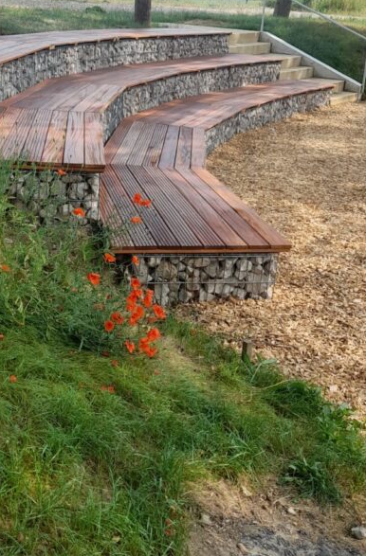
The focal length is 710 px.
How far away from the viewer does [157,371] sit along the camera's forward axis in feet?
9.33

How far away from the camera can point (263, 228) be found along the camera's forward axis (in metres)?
4.00

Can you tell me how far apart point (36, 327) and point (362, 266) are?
2.55 meters

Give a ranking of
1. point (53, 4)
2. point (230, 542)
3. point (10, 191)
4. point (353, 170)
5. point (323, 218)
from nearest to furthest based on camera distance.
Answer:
point (230, 542)
point (10, 191)
point (323, 218)
point (353, 170)
point (53, 4)

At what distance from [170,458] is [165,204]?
85.3 inches

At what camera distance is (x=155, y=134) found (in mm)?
6005

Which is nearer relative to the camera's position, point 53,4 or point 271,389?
point 271,389

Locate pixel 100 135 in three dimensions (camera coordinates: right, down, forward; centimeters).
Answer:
(-51, -87, 434)

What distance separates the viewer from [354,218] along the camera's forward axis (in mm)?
5650

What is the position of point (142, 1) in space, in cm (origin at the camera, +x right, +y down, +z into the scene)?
(-64, -442, 1121)

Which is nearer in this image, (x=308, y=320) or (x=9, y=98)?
(x=308, y=320)

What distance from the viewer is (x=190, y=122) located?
6.64m

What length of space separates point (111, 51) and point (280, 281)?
16.9 feet

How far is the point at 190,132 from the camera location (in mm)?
6136

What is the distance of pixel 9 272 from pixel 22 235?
51 centimetres

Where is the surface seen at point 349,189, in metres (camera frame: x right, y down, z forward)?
(1.52, -0.81, 6.46)

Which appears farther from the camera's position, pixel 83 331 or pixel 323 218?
pixel 323 218

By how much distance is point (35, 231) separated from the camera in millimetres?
3547

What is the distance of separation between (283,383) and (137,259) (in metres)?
0.97

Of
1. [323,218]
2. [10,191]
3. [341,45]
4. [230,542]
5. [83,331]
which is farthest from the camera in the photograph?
[341,45]

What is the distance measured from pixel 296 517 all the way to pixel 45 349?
1067 millimetres

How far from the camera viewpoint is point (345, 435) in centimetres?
280

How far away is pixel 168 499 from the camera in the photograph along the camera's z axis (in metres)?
2.15
